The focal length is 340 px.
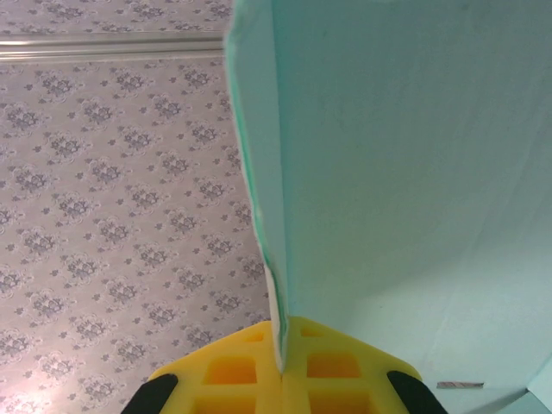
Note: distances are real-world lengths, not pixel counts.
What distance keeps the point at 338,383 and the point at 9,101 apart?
0.777m

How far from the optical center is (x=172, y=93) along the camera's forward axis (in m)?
0.673

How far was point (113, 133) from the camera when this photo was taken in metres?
0.647

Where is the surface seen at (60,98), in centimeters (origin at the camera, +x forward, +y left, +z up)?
(62.8, 40.8, 20.5)

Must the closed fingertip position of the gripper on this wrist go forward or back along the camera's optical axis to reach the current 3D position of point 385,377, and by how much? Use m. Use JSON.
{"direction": "back", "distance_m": 0.033}

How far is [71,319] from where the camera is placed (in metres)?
0.619

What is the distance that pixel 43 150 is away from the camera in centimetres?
62.0

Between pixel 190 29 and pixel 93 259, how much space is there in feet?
1.563

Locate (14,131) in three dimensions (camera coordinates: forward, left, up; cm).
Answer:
(61.1, 48.2, 13.9)

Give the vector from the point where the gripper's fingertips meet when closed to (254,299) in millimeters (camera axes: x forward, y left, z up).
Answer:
(596, 47, -154)

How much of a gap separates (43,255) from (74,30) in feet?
1.356

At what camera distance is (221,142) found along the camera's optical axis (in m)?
0.690

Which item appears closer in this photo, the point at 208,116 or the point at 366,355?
the point at 366,355

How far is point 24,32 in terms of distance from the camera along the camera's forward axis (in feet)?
1.926

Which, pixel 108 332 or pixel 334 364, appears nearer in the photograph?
pixel 334 364

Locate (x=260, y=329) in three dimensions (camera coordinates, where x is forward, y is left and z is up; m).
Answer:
(0.083, 0.004, -0.030)

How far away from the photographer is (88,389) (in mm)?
621

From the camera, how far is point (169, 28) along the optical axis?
2.073ft

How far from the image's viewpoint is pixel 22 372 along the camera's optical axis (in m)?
0.601

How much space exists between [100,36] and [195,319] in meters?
0.567

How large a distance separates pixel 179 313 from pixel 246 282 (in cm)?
14.3

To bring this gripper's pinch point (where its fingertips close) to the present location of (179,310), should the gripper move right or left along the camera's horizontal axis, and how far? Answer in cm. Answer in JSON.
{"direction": "left", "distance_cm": 19.2}

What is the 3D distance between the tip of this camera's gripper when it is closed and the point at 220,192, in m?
0.607

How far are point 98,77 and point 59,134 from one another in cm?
13.4
